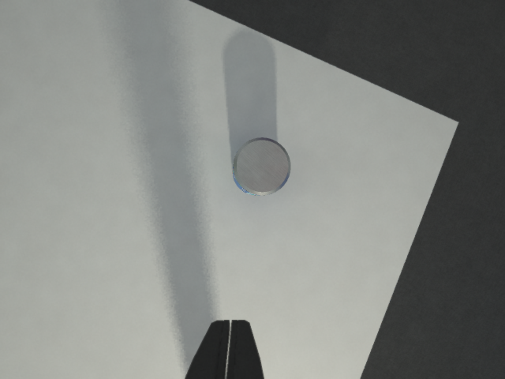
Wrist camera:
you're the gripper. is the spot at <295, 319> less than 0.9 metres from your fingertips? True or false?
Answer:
True
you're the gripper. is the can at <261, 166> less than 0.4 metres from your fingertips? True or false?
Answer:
True
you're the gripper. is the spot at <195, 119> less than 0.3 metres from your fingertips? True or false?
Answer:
False
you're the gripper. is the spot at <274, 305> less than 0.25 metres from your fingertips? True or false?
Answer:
False
